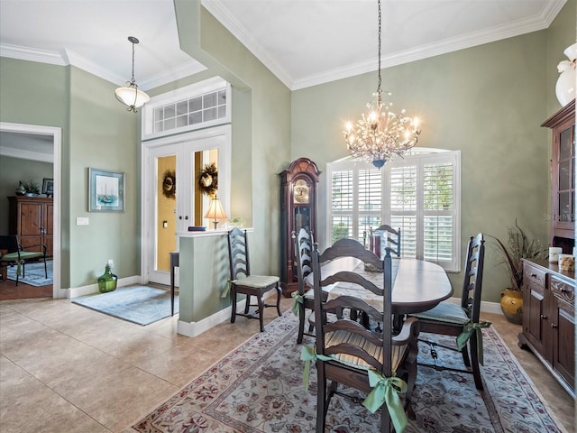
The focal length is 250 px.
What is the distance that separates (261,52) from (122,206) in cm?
353

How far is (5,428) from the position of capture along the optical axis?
4.97 ft

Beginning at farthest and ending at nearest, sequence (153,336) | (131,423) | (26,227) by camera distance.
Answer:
(26,227) → (153,336) → (131,423)

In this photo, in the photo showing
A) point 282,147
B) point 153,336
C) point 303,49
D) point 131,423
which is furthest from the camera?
point 282,147

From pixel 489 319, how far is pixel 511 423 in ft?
6.10

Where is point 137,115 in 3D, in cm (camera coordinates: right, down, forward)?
(-284, -191, 477)

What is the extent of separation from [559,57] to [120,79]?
626cm

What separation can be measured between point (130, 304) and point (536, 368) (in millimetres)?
4573

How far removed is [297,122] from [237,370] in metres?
3.83

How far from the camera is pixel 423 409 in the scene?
1654mm

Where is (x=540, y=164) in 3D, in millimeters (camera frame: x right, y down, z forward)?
(3025, -622, 3043)

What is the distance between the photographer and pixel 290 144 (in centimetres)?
452

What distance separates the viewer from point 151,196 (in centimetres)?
471

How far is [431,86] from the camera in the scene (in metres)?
3.58

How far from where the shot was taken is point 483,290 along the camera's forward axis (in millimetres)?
3365

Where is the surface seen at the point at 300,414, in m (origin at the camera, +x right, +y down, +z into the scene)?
(0.08, 1.27, 1.62)

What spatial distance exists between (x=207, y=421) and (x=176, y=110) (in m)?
4.49

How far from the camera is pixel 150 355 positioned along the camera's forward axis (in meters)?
2.32

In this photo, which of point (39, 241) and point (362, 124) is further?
point (39, 241)

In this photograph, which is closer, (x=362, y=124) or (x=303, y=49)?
(x=362, y=124)

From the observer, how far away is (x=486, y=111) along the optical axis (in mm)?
3291

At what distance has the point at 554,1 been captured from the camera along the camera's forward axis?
2.74 meters

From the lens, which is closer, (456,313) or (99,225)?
(456,313)
